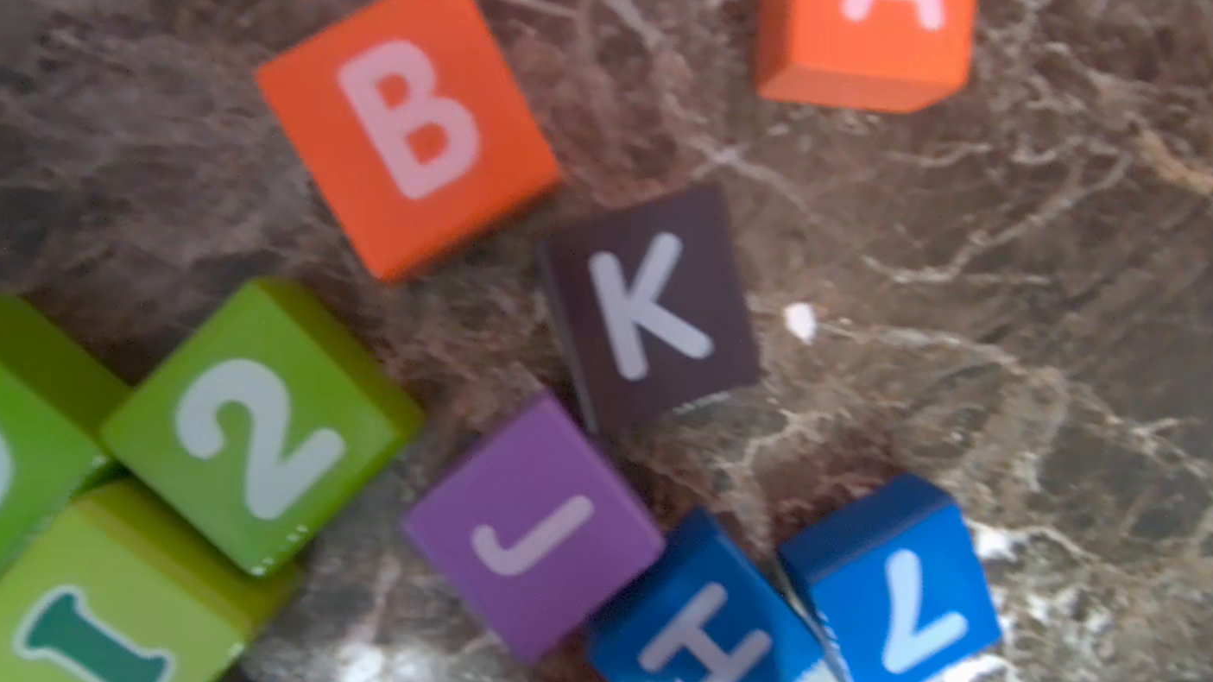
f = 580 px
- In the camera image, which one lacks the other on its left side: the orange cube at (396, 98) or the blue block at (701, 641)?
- the orange cube
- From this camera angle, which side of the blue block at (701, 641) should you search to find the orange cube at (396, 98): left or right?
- left
